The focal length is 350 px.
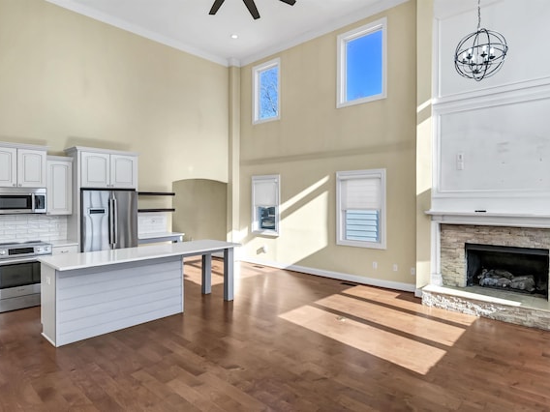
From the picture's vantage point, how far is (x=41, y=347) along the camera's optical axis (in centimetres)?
377

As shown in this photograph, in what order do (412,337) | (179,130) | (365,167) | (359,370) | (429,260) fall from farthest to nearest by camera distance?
(179,130)
(365,167)
(429,260)
(412,337)
(359,370)

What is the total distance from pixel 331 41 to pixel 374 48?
0.96 metres

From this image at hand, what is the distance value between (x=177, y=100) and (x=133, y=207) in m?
2.80

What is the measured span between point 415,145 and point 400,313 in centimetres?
271

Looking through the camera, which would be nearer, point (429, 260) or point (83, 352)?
point (83, 352)

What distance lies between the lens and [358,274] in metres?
6.49

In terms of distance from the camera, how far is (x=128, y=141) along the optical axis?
23.5 ft

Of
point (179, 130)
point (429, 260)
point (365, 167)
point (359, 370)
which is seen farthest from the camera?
point (179, 130)

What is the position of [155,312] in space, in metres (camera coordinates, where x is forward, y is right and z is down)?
(4.64, -1.54, 1.38)

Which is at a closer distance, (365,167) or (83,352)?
(83,352)

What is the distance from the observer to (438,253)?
5.30 metres

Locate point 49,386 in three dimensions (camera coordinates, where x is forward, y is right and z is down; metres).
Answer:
(2.98, -1.85, 1.49)

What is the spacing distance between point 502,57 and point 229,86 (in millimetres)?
5929

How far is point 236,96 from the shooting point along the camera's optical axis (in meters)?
8.81

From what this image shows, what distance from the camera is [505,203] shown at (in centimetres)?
471

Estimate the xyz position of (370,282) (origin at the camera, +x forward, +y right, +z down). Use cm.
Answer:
(630, 172, 138)

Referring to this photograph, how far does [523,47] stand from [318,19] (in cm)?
364

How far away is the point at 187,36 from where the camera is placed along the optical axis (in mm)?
7537

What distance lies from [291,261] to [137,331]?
3956mm

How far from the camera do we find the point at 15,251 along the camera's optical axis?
16.5 ft

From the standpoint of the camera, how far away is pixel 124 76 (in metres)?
7.07
